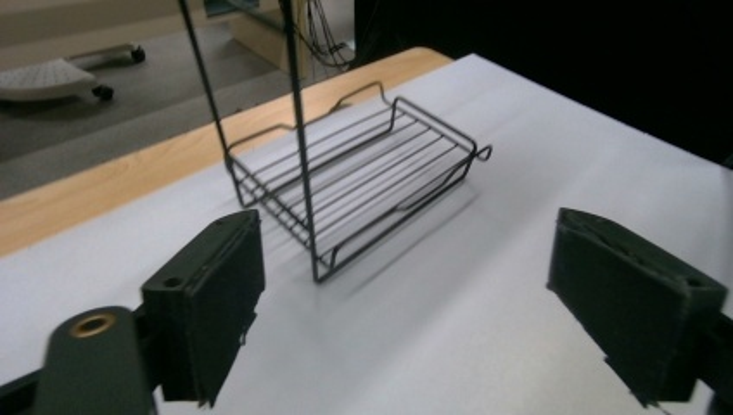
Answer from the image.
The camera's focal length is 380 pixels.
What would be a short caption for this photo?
Wire rack on a white-covered table

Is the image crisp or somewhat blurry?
Somewhat blurry

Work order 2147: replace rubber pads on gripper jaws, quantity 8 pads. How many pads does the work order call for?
8 pads

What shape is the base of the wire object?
The base is roughly rectangular, with parallel wires running across it.

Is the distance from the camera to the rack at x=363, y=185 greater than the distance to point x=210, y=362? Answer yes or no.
Yes.

